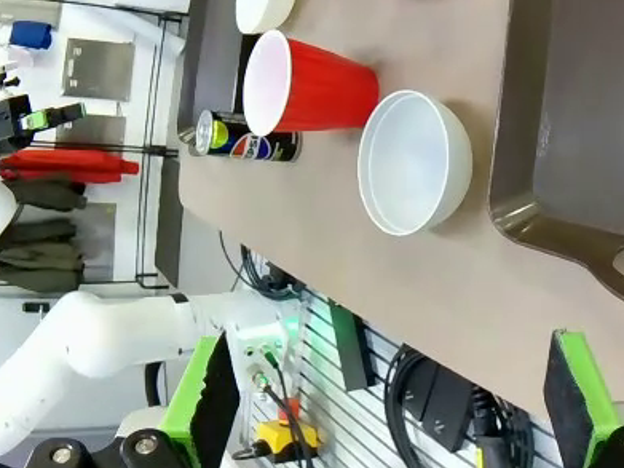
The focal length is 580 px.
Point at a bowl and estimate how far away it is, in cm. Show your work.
Position in the image: (415, 160)
Edge pixels: (414, 91), (414, 232)
Size in the image = 232 - 91 = 141 px
Physical size ≈ 11.0 cm
Depth = focal length · physical size / size in the image = 580 · 11.0 / 141 = 45.2 cm
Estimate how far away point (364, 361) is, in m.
0.80
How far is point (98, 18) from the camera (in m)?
3.64
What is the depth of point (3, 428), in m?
0.72
